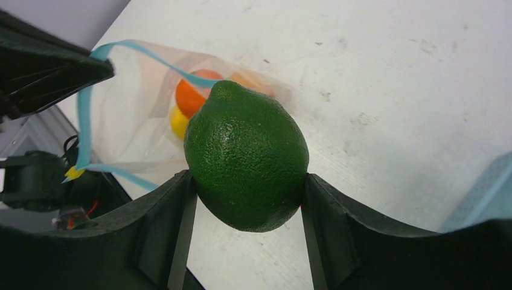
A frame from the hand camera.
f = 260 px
Query: How wide is the green fruit where the fingers would close on it?
Result: About 7.1 cm.
Query: Which one is more in the foreground, the orange round at [191, 101] or the green fruit?
Result: The green fruit.
Query: Determine the distance from the orange round at [191, 101] to the green fruit at [247, 154].
Result: About 23.7 cm.
